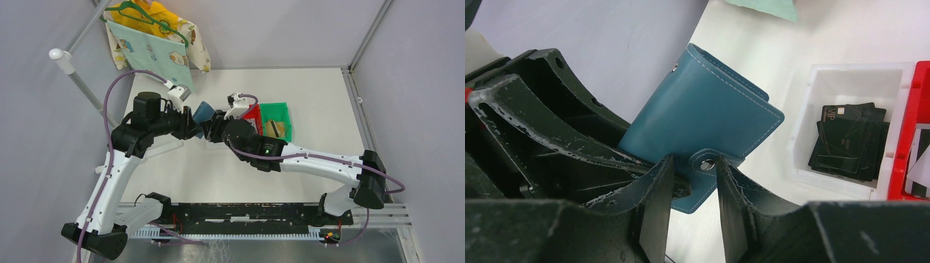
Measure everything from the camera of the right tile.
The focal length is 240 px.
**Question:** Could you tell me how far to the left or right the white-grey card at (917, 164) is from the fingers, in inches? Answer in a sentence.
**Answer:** Relative to the jaws, the side-to-side position of the white-grey card at (917, 164) is 10.9 inches to the right.

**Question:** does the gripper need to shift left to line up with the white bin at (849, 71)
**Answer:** No.

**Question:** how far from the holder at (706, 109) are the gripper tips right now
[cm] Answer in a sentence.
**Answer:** Measured from the fingertips, the holder at (706, 109) is 3.5 centimetres away.

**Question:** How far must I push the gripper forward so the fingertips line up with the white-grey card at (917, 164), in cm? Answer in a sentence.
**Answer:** Only counting the approach direction, the white-grey card at (917, 164) is forward of the fingertip plane by 7.2 centimetres.

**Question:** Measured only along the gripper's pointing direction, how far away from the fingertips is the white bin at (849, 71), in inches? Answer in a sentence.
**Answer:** Depth-wise, along the approach, the white bin at (849, 71) lies in front of the fingers by 7.7 inches.

